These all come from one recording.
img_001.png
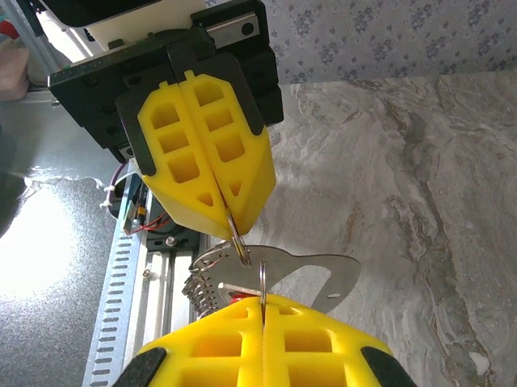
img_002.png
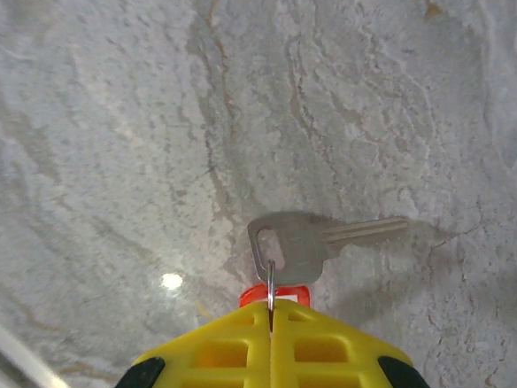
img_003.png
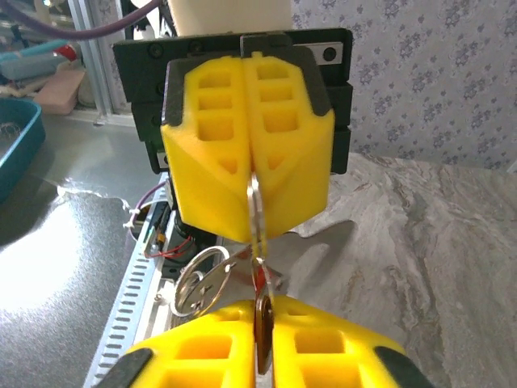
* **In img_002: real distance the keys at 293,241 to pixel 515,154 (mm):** 77
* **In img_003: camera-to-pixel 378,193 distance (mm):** 629
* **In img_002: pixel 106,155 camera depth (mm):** 103
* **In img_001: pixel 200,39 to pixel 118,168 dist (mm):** 407
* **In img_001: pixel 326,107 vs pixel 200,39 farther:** pixel 326,107
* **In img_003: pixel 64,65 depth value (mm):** 780
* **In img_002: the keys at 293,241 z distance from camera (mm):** 115
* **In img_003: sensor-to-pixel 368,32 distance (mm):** 593
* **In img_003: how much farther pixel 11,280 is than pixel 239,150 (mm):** 328
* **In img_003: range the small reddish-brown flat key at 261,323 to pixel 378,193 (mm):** 597
